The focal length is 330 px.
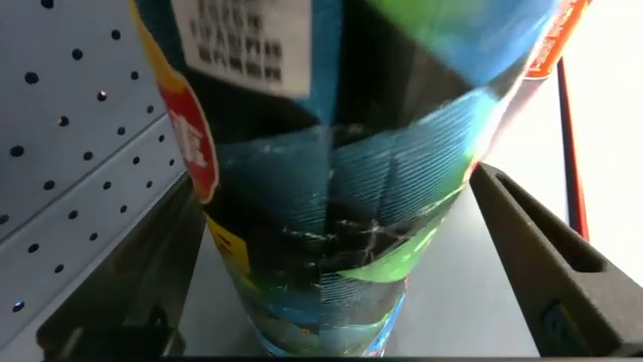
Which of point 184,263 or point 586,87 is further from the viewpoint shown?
point 586,87

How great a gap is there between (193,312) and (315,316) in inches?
5.44

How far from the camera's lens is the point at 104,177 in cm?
21.6

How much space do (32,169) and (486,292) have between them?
0.887 ft

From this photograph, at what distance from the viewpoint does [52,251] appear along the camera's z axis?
19.6 cm

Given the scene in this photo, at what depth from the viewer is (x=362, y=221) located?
6.6 centimetres

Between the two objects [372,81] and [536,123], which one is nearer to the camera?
[372,81]

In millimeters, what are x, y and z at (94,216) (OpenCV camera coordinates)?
(-149, 18, 216)

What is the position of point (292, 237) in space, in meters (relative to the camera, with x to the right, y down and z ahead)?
(-0.006, 0.010, 0.069)

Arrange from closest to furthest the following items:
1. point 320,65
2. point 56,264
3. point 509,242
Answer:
point 320,65, point 509,242, point 56,264

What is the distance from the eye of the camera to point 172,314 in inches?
3.39

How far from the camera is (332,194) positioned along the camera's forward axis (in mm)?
61

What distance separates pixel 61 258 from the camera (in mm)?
203

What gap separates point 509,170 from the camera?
0.275 m

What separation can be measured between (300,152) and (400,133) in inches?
0.64

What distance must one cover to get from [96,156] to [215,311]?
123mm

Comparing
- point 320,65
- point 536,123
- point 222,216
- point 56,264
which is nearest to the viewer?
point 320,65

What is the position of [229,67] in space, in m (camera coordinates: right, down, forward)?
(-0.013, -0.018, 0.048)

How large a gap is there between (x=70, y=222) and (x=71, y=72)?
0.089 metres

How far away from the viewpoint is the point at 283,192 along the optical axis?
0.201ft

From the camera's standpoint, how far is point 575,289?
0.071 m

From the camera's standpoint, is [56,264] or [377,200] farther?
[56,264]

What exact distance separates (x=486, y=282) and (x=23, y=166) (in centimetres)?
27.3
